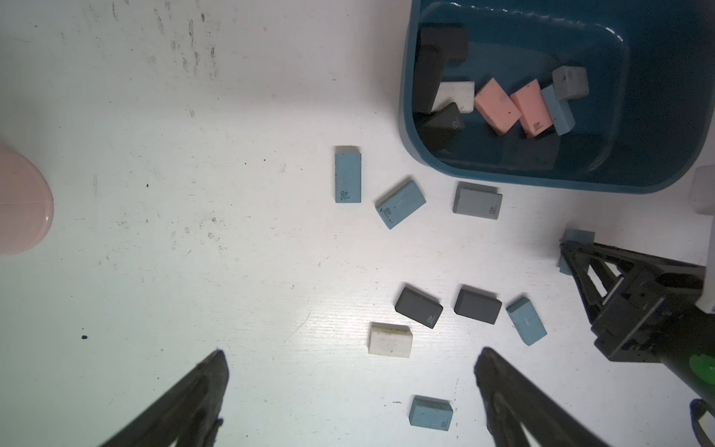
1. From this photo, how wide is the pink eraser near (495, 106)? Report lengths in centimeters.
Something like 3 centimeters.
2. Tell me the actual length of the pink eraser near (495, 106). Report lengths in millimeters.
45 millimeters, roughly.
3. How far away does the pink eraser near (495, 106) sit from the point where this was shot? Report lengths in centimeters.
Somewhere near 24 centimeters.
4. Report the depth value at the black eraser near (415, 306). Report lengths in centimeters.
Around 26 centimeters.
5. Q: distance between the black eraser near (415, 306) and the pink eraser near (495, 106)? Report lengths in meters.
I'd say 0.20 meters.
